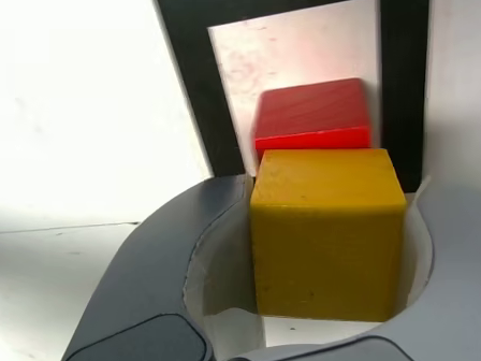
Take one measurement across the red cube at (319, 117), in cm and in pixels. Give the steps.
Physical size ~ 3.9 cm
Endpoints: (254, 127), (369, 111)
Apparent size = sqrt((369 - 254)**2 + (127 - 111)**2) = 116 px
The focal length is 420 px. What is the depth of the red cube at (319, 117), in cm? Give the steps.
Depth = focal length * physical size / apparent size = 420 * 3.9 / 116 = 14.1 cm
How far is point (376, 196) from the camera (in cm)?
10.7
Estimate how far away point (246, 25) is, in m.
0.156
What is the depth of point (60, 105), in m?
0.189
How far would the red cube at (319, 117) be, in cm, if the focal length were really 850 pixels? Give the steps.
Depth = focal length * physical size / apparent size = 850 * 3.9 / 116 = 28.6 cm
